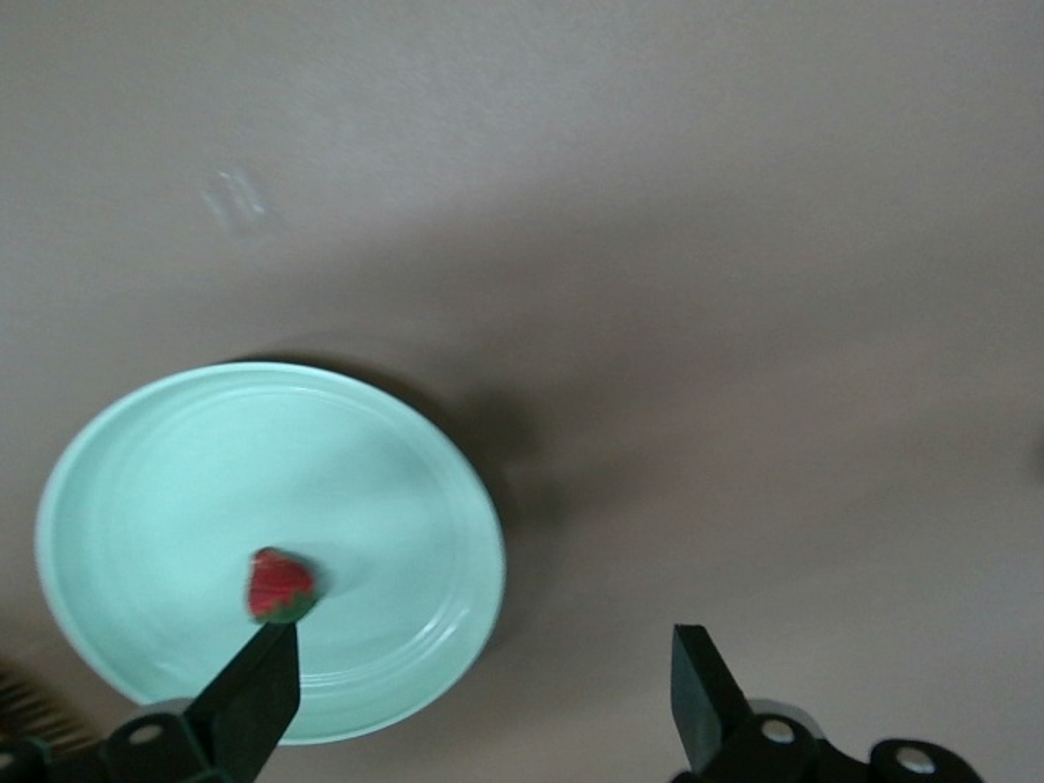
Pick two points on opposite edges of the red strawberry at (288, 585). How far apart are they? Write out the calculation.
Physical size ≈ 2.8 cm
Edge pixels: (250, 585), (315, 585)
Size in the image = 315 - 250 = 65 px
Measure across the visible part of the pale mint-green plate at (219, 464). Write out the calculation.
Physical size ≈ 19.7 cm
Edge pixels: (47, 486), (497, 609)
Size in the image = sqrt((497 - 47)^2 + (609 - 486)^2) = 467 px
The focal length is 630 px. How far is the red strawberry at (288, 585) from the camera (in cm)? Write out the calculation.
Depth = focal length * physical size / size in the image = 630 * 2.8 / 65 = 27.1 cm
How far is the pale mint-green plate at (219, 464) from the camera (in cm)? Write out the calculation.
Depth = focal length * physical size / size in the image = 630 * 19.7 / 467 = 26.6 cm
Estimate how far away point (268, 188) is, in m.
0.253
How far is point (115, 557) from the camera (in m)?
0.289
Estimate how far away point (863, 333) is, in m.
0.293
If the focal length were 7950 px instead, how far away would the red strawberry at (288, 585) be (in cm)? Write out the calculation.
Depth = focal length * physical size / size in the image = 7950 * 2.8 / 65 = 342.5 cm
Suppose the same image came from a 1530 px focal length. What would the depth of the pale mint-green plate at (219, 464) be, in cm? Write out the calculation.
Depth = focal length * physical size / size in the image = 1530 * 19.7 / 467 = 64.5 cm
